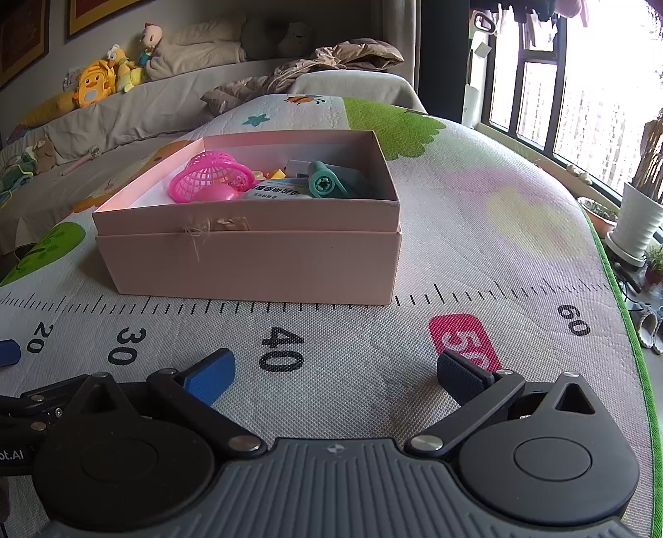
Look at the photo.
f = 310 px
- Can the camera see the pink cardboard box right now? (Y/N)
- Y
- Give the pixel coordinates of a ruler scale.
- (373, 339)
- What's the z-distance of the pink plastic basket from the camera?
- approx. 221 millimetres
